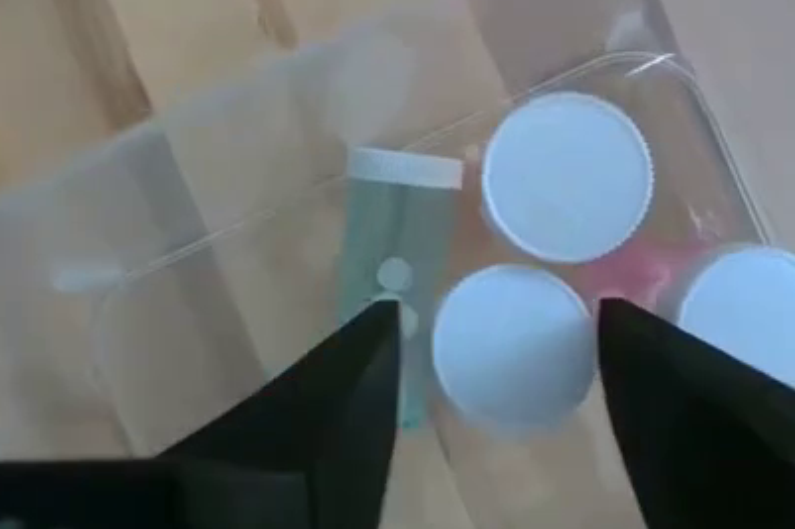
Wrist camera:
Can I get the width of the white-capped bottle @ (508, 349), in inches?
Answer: 1.0 inches
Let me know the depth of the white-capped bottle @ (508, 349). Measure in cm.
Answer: 9.9 centimeters
